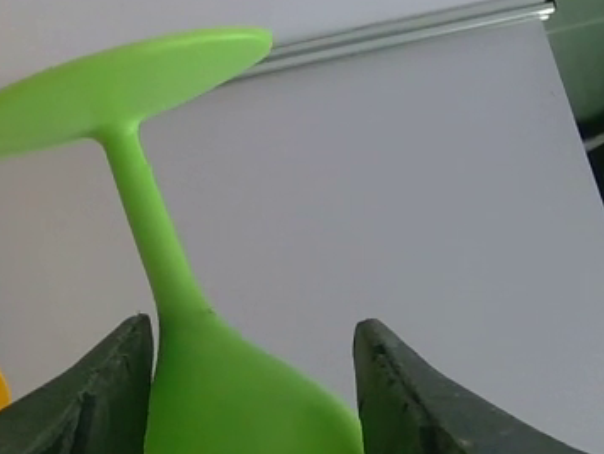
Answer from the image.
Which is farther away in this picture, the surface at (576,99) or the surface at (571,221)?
surface at (576,99)
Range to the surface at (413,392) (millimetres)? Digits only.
99
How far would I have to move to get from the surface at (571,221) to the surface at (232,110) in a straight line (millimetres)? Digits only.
510
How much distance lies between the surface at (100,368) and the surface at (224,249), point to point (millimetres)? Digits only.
830
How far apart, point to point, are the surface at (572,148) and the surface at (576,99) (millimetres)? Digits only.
1509
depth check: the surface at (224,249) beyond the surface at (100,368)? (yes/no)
Yes.
